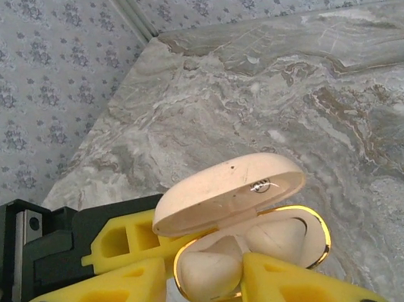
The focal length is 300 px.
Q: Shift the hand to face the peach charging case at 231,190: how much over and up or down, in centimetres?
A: 0.8 cm right, then 2.4 cm up.
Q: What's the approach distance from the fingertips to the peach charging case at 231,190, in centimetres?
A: 0.7 cm.
